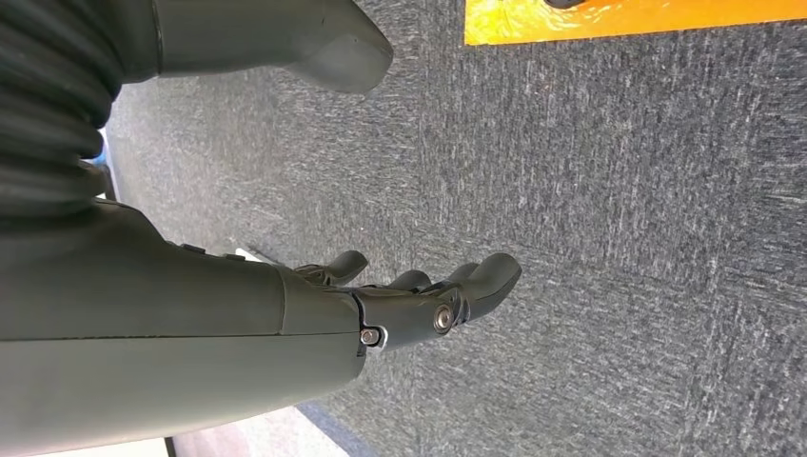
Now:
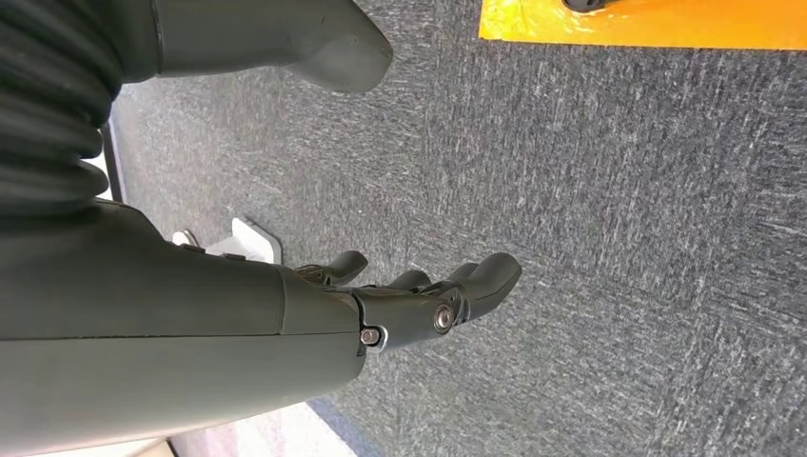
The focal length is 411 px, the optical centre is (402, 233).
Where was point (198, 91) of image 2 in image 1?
[194, 127]
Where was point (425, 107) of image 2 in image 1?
[418, 117]
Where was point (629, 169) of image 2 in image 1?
[627, 157]
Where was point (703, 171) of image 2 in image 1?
[702, 151]
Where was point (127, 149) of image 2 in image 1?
[129, 192]
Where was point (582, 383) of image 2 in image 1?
[604, 381]
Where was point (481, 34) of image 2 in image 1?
[466, 41]
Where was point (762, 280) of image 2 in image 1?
[777, 254]
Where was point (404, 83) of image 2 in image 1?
[396, 97]
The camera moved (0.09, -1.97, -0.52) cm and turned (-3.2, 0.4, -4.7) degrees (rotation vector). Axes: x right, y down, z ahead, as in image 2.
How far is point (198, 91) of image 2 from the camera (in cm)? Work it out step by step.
Same point in image 1: (194, 127)
Lens distortion: small
With the camera's turn undone = (194, 127) rotated by (3.2, -0.4, 4.7) degrees = (197, 84)
Disparity in y = 84 - 91 = -7 px, too small to triangulate
Depth by eye ~ 135.5 cm
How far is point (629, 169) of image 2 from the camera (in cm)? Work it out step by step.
Same point in image 1: (627, 157)
Lens distortion: small
With the camera's turn undone = (627, 157) rotated by (3.2, -0.4, 4.7) degrees = (632, 152)
Disparity in y = 152 - 169 = -17 px
Pixels from centre = 152 - 233 = -81 px
Depth = (focal length * move down - pixels from centre * move ahead) / disparity = (411 * (-1.97) - (-81) * (-0.52)) / (-17) = (-809.67 - 42.12) / (-17) = -851.79 / (-17) = 50.1 cm
